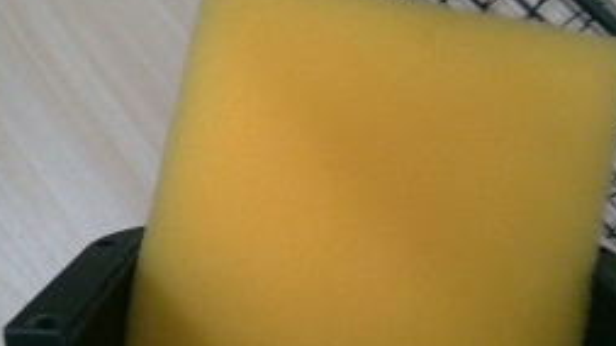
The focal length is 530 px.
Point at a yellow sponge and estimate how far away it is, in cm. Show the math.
Pixel: (371, 266)
Edge pixels: (148, 235), (585, 311)
Span in the image = sqrt((585 - 148)^2 + (311 - 235)^2) = 444 px
Physical span: about 6.8 cm
Distance = focal length * physical span / span in the image = 530 * 6.8 / 444 = 8.1 cm
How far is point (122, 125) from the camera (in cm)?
20.7
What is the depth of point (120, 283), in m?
0.080
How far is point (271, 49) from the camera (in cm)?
8.0
